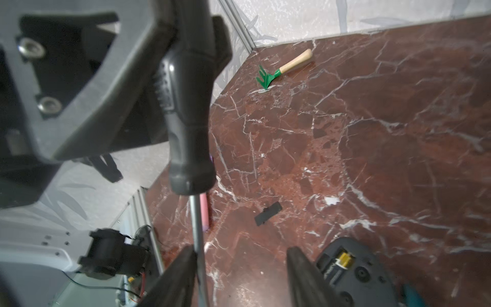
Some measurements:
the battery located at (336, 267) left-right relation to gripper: Right
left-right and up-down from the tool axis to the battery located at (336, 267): 10.7 cm to the right; 10.5 cm down
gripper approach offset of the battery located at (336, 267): 5.9 cm
